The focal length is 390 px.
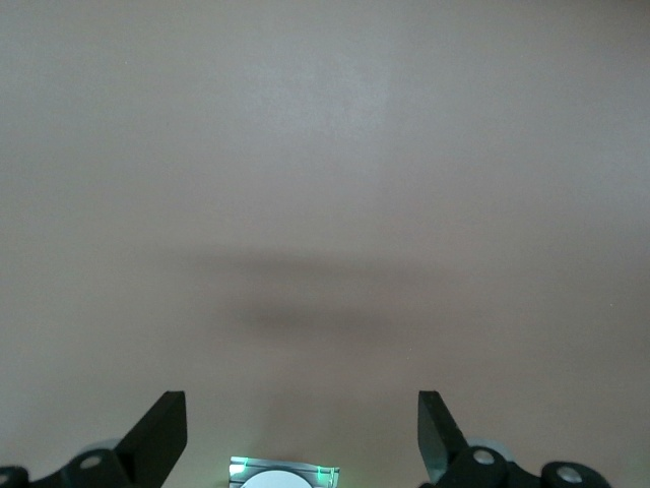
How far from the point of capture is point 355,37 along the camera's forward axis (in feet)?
1.823

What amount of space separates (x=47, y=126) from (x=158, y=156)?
0.550 ft

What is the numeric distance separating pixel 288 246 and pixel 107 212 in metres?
0.286

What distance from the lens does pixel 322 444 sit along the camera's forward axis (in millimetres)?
694

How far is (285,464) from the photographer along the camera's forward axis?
0.701 meters

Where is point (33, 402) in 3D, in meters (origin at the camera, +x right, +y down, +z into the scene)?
(-0.509, 0.265, 0.673)

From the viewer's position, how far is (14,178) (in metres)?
0.593

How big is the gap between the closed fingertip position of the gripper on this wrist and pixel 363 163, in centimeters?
47.3

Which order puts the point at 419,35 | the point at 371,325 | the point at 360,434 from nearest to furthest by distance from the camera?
1. the point at 419,35
2. the point at 371,325
3. the point at 360,434

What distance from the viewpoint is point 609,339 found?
65.6 centimetres

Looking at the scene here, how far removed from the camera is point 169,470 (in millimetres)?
133

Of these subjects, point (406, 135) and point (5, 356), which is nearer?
point (406, 135)

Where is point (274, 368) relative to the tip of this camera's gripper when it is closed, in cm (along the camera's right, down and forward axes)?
(-8.0, 14.0, 49.8)

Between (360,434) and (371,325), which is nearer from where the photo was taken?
(371,325)

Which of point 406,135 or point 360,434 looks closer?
point 406,135

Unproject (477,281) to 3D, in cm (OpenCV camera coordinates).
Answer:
(24.1, 5.3, 63.3)

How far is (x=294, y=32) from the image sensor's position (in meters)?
0.554

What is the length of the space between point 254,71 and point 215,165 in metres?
0.146

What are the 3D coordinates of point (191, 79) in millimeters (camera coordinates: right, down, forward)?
(-198, -244, 567)

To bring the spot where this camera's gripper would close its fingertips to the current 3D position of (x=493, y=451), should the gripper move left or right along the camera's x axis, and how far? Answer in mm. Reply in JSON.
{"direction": "right", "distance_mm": 55}

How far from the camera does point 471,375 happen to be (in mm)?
668

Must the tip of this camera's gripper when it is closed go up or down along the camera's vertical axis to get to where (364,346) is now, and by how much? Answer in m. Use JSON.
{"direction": "down", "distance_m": 0.100}

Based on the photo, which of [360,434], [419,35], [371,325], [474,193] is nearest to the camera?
[419,35]

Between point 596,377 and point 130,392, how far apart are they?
80.1cm

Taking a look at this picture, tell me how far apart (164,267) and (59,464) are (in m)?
0.422

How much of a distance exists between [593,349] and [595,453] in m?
0.206

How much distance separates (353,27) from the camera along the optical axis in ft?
1.814
